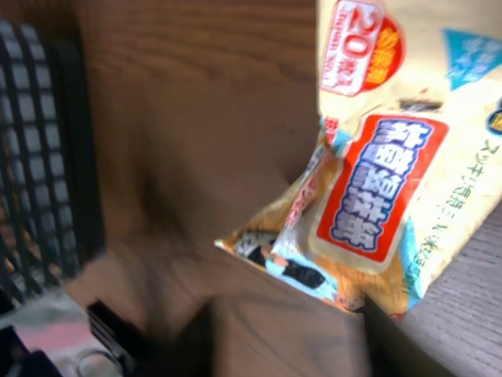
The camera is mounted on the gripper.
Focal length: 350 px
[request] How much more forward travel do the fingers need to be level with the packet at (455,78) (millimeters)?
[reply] 86 millimeters
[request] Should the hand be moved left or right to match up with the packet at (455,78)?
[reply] right
